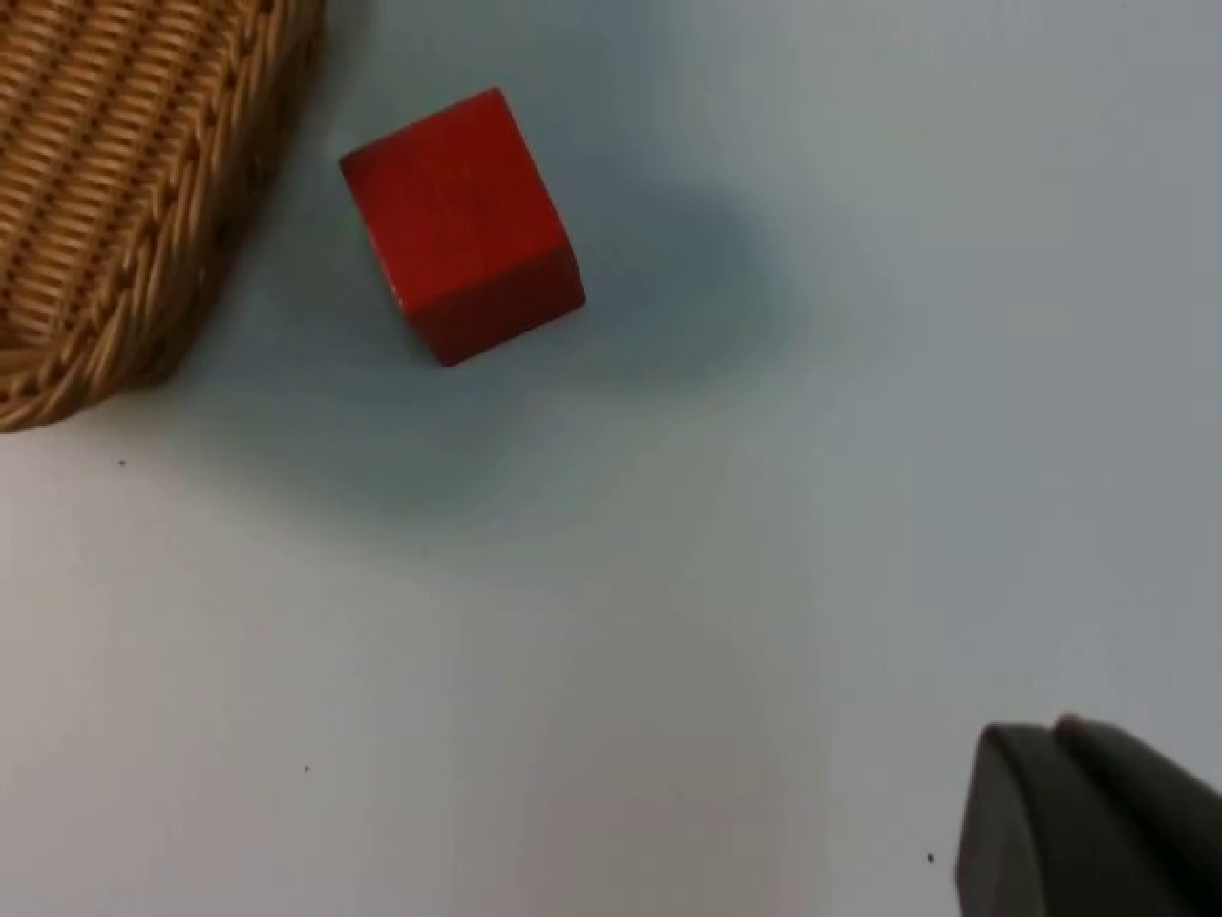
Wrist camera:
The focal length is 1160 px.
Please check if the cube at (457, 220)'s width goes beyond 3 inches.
no
